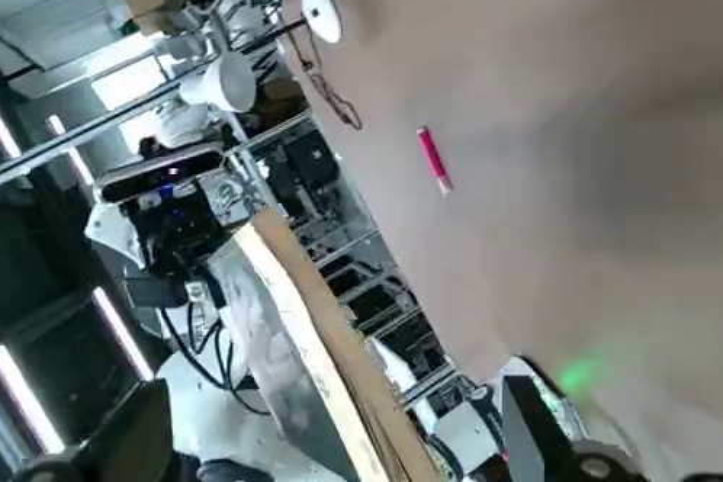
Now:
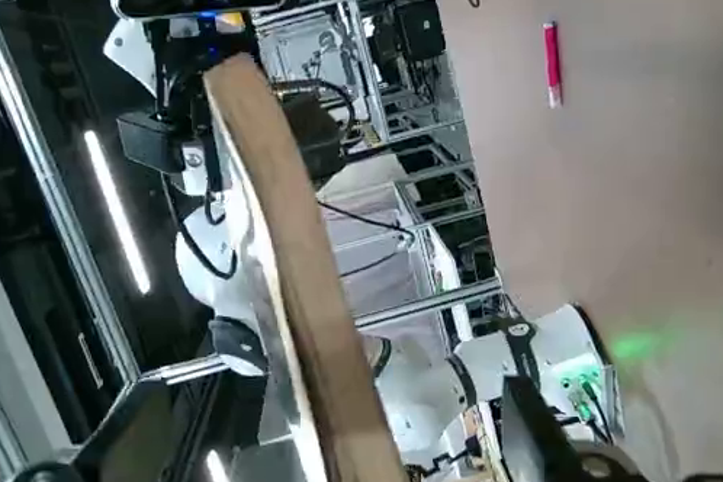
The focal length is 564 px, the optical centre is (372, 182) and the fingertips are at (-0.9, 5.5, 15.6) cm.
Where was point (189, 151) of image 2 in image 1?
[190, 285]
